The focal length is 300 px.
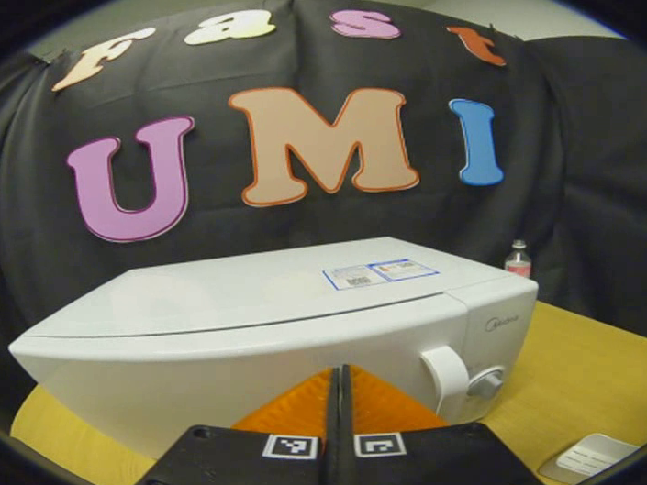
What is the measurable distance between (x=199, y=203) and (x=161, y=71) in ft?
1.163

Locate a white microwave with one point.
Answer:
[260, 328]

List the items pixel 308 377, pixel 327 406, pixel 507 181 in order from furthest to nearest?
pixel 507 181
pixel 308 377
pixel 327 406

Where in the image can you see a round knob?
(486,381)

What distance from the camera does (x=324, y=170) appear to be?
1.818 feet

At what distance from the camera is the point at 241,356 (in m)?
0.133

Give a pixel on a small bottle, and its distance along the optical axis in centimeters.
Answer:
(518, 259), 52.8 centimeters

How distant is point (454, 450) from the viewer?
5.8 cm

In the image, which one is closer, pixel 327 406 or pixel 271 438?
pixel 271 438

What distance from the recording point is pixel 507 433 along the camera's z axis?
0.202 m

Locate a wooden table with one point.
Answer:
(600, 364)

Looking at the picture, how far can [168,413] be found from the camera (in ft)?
0.431

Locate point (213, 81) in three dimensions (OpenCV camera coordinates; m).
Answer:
(-0.223, -0.373, 0.478)

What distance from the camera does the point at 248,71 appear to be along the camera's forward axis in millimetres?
488

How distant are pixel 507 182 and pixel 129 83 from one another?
0.925 metres

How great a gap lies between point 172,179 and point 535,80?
970mm

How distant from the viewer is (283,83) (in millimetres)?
509

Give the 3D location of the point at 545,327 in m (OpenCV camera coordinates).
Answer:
(0.436, 0.182, 0.430)

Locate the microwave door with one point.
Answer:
(224, 374)

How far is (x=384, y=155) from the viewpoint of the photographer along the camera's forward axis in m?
0.564

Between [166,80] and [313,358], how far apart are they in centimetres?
63.8

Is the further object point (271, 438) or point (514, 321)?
point (514, 321)
